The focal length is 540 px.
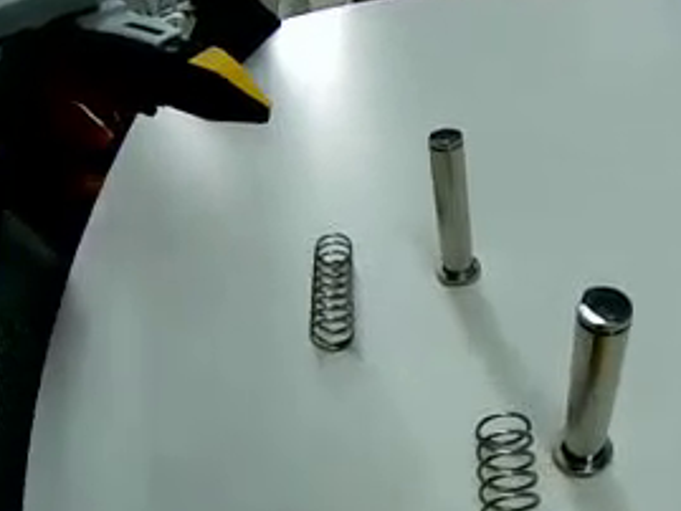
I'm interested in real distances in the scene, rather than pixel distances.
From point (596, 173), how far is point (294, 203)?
0.152 metres

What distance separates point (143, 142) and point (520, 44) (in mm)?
330

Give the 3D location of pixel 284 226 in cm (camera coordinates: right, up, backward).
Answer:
(-2.7, 1.4, -25.9)

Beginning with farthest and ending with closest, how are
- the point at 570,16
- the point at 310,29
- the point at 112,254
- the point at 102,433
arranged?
the point at 310,29
the point at 570,16
the point at 112,254
the point at 102,433

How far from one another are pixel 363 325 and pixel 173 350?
8.0 centimetres

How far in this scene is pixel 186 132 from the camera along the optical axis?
1.340 feet

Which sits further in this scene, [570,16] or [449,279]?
[570,16]

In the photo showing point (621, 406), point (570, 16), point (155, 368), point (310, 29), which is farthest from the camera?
point (310, 29)

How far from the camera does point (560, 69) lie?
36.5 cm

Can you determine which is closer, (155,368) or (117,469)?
(117,469)

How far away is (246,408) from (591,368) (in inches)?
4.60

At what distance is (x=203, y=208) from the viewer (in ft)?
0.970

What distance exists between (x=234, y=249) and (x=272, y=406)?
0.100m

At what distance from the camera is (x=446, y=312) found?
0.614 feet

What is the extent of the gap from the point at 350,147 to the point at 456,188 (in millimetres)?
148

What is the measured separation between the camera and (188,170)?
346 millimetres

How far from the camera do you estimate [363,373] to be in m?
0.174

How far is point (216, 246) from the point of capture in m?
0.260

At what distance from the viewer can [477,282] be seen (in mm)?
196

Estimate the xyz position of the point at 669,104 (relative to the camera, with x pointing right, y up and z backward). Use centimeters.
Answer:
(20.5, 10.6, -29.1)

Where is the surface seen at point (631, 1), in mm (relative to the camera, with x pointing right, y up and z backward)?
(337, 339, -552)

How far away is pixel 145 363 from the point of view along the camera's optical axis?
20.7 cm
